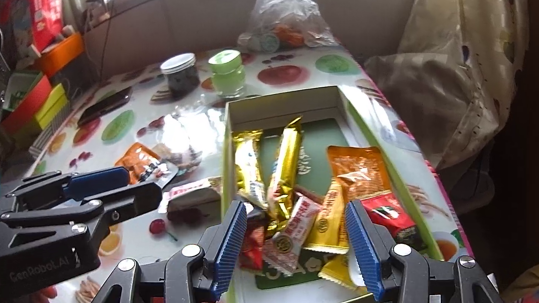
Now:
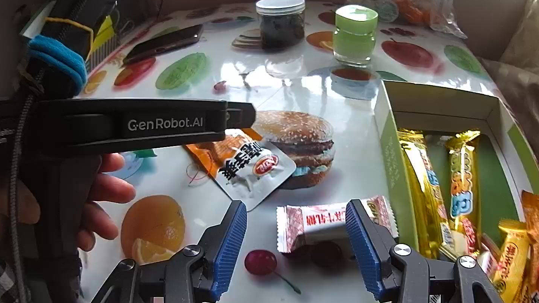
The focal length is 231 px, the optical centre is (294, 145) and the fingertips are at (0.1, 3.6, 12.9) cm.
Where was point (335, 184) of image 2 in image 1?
[200, 175]
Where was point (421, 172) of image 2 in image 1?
[243, 154]
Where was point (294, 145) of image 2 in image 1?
[178, 158]
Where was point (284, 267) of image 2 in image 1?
[169, 226]
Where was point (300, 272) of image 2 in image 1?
[177, 228]
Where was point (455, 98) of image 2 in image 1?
[292, 98]
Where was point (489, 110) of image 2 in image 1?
[334, 98]
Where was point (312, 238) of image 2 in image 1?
[179, 204]
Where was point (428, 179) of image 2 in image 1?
[249, 158]
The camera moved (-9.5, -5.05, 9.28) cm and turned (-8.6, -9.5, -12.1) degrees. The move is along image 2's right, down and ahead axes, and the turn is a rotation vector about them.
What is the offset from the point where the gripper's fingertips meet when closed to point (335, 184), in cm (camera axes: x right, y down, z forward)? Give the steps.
Match in image 1: (200, 175)
Lens distortion: too large to triangulate
Depth ≈ 16.6 cm
Right of the camera = (x − centre x) × depth ÷ focal length = (335 − 294) × 16.6 ÷ 231 = 2.9 cm
Down from the camera = (y − centre y) × depth ÷ focal length = (184 − 145) × 16.6 ÷ 231 = 2.8 cm
From the fingertips = (right, down, depth) − fingertips = (2.9, 2.8, 16.6) − (0.1, 3.6, 12.9) = (2.8, -0.8, 3.7) cm
If I closed now, would that point be between the fingertips? no
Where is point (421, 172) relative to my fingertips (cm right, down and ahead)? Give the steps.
Match in image 1: (243, 154)
Lens distortion: too large to triangulate
Depth ≈ 13.5 cm
Right of the camera ≈ 8.4 cm
Down from the camera ≈ 1.8 cm
From the fingertips = (right, down, depth) − fingertips = (8.4, 1.8, 13.5) − (0.1, 3.6, 12.9) = (8.3, -1.8, 0.6) cm
If I closed now, would that point be between the fingertips? no
